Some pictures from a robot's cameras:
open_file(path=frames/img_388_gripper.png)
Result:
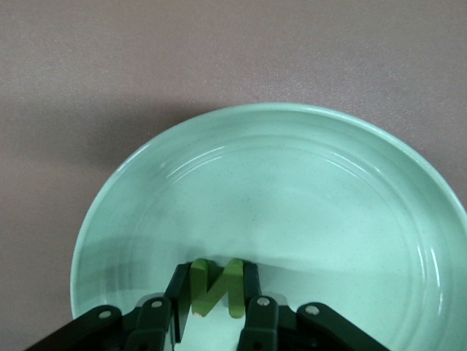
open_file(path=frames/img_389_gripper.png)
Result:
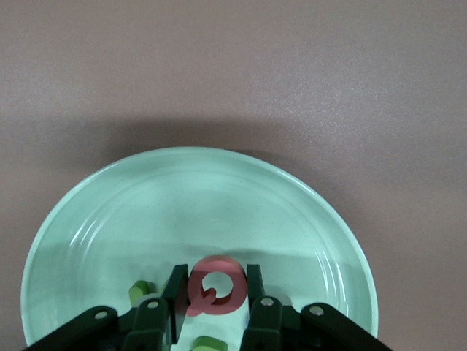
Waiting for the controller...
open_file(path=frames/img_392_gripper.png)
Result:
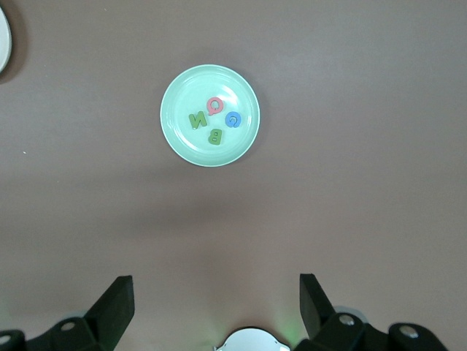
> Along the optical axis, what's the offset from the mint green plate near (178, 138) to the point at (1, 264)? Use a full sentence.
Seen from the camera, the point at (1, 264) lies further off than the mint green plate near (178, 138) by about 11 cm.
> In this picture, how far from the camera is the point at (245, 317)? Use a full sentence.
The point at (245, 317) sits 68 cm from the camera.
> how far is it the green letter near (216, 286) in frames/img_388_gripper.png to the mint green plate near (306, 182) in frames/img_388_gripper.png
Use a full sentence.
The green letter near (216, 286) in frames/img_388_gripper.png and the mint green plate near (306, 182) in frames/img_388_gripper.png sit about 7 cm from each other.
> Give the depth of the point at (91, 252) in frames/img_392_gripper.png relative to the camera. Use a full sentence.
The estimated depth of the point at (91, 252) in frames/img_392_gripper.png from the camera is 67 cm.
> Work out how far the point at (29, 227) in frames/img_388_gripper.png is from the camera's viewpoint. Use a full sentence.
The distance between the camera and the point at (29, 227) in frames/img_388_gripper.png comes out to 16 cm.
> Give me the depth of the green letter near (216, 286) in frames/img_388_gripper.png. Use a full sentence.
The range from the camera to the green letter near (216, 286) in frames/img_388_gripper.png is 15 cm.
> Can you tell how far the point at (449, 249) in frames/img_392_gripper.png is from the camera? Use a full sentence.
Relative to the camera, the point at (449, 249) in frames/img_392_gripper.png sits at a depth of 61 cm.
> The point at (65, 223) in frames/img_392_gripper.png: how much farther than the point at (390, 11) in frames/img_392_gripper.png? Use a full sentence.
The range offset of the point at (65, 223) in frames/img_392_gripper.png beyond the point at (390, 11) in frames/img_392_gripper.png is 14 cm.
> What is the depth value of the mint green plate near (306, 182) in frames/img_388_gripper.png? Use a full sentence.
The camera sees the mint green plate near (306, 182) in frames/img_388_gripper.png at a depth of 14 cm.
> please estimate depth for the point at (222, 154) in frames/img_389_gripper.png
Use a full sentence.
The point at (222, 154) in frames/img_389_gripper.png appears at a camera distance of 15 cm.
